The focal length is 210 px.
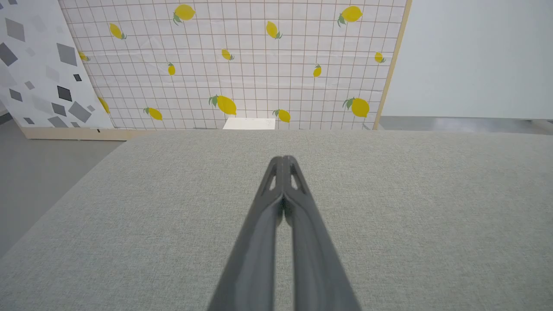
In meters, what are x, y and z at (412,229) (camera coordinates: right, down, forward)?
(0.159, 0.095, 0.237)

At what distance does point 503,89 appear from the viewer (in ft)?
3.199

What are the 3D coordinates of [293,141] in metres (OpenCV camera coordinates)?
(0.036, -0.010, 0.403)

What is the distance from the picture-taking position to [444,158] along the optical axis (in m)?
0.348

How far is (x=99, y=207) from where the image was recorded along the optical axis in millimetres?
282

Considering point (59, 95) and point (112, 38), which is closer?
point (112, 38)

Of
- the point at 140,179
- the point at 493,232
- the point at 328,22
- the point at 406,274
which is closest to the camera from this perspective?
the point at 406,274

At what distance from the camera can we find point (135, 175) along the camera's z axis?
337 millimetres

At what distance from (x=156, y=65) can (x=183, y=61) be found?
11.8cm

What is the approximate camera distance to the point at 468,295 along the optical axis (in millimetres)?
181

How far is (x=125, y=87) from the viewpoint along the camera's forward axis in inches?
35.05

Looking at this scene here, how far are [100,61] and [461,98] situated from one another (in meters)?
1.648

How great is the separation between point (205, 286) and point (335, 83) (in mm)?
822

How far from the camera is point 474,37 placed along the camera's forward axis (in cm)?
85.4

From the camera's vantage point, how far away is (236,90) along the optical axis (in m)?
0.883

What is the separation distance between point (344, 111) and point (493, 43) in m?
0.722

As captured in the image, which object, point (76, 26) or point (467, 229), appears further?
point (76, 26)

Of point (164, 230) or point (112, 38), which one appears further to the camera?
point (112, 38)

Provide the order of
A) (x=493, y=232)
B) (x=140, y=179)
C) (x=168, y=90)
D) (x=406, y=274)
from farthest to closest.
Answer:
(x=168, y=90) > (x=140, y=179) > (x=493, y=232) > (x=406, y=274)

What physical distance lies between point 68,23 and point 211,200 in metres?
0.985

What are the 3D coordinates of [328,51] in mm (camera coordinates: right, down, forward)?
(203, -358, 784)

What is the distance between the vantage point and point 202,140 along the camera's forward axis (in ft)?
1.369

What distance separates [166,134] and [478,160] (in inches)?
23.27
